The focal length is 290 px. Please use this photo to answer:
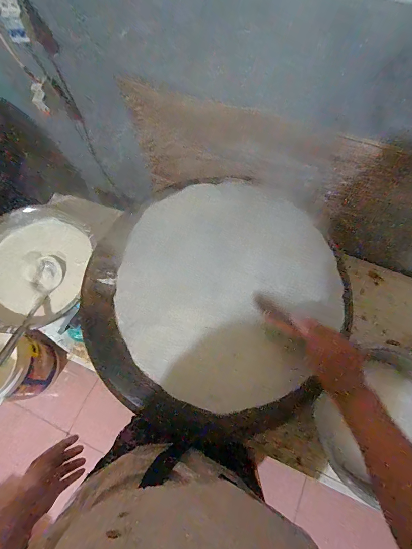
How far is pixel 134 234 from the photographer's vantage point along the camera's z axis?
622 millimetres

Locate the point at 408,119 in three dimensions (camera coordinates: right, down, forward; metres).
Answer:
(0.429, -0.328, 0.609)

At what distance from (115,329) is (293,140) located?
1.922 ft

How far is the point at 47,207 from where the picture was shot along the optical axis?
918mm

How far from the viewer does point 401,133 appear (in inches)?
24.78

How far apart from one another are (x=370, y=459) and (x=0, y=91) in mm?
1083

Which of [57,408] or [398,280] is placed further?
[57,408]

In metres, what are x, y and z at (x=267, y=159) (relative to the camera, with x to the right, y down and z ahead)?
(0.152, -0.285, 0.711)

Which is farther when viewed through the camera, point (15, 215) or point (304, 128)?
point (15, 215)

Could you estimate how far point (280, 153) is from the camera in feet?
2.31

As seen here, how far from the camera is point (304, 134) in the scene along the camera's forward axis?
0.67 metres

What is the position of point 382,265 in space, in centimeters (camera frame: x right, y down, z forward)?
(53.0, -2.8, 86.1)

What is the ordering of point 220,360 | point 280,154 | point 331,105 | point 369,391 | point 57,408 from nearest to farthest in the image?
point 369,391 < point 220,360 < point 331,105 < point 280,154 < point 57,408

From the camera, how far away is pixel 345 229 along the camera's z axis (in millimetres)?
809

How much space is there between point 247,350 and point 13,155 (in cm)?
84.0

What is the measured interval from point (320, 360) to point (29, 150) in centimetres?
93.3

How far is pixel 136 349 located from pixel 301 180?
1.839 feet

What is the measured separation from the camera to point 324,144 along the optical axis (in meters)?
0.67

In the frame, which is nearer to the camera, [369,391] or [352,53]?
[369,391]

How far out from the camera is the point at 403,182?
70.6cm

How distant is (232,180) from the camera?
2.359 ft

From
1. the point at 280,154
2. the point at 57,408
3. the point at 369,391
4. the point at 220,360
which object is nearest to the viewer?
the point at 369,391

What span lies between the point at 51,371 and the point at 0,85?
1.08 meters
